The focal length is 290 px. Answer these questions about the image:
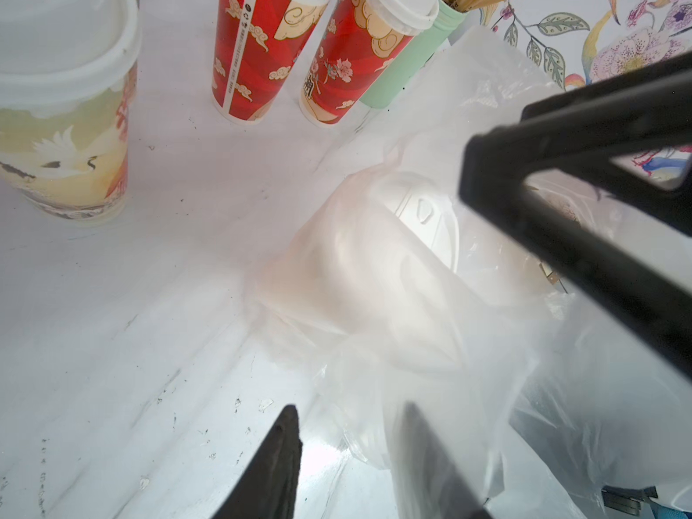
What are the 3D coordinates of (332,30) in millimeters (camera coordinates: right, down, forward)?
(-13, -203, 275)

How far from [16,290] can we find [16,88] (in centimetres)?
17.3

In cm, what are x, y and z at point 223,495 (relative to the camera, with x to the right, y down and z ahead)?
(-9.7, 17.4, 23.9)

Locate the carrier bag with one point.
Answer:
(574, 385)

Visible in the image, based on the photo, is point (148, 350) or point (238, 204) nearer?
point (148, 350)

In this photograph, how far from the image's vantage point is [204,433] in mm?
242

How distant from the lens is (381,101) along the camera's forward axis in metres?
0.434

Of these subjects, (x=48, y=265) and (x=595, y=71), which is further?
(x=595, y=71)

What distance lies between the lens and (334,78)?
309mm

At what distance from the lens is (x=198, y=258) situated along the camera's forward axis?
0.887 feet

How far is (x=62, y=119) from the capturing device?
0.409 feet

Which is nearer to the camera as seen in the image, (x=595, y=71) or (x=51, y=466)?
(x=51, y=466)

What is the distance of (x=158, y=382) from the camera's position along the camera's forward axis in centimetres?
23.5

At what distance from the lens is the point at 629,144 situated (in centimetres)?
5.9

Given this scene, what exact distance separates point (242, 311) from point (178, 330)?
5.2cm

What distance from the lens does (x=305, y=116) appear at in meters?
0.372

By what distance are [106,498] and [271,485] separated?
8.95 inches

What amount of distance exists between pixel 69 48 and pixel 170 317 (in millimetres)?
189
